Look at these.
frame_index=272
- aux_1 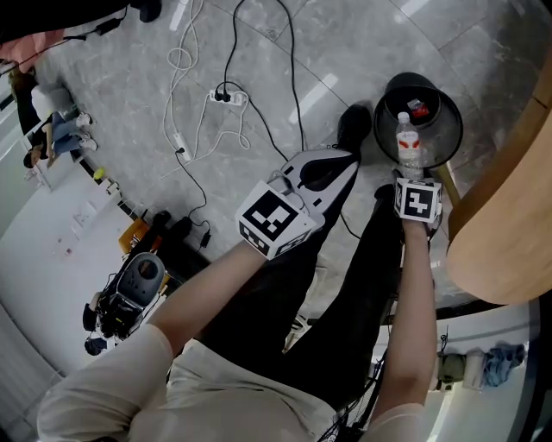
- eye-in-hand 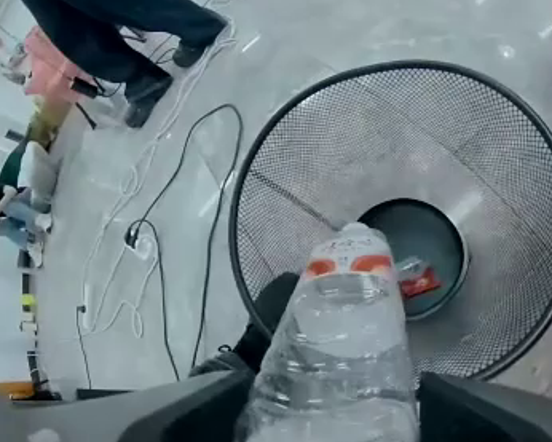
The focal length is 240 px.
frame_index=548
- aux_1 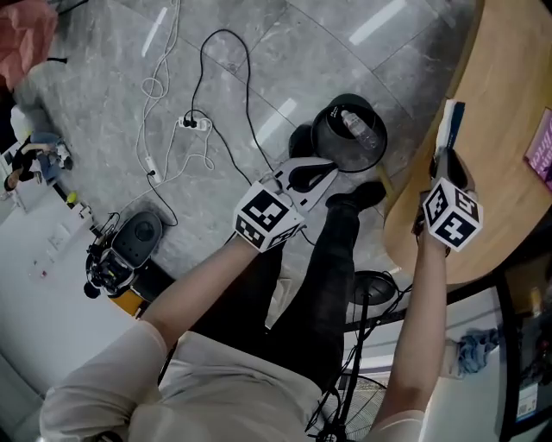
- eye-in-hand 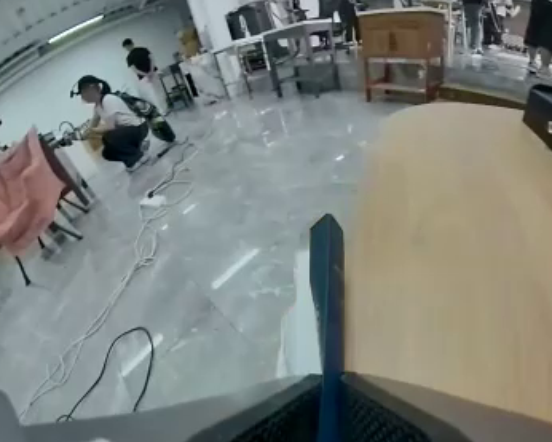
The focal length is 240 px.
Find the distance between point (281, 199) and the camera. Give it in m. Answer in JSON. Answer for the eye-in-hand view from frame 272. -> {"result_m": 0.530}
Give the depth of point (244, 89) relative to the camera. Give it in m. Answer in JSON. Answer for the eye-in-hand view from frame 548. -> {"result_m": 3.794}
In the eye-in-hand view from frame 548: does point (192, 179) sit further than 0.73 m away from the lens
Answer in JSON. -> {"result": true}
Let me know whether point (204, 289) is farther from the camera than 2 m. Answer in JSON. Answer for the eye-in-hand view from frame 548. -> {"result": false}
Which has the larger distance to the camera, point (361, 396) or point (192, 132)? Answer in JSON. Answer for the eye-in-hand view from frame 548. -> {"result": "point (192, 132)"}
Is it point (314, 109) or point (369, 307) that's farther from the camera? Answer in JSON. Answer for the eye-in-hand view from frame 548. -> {"result": "point (314, 109)"}
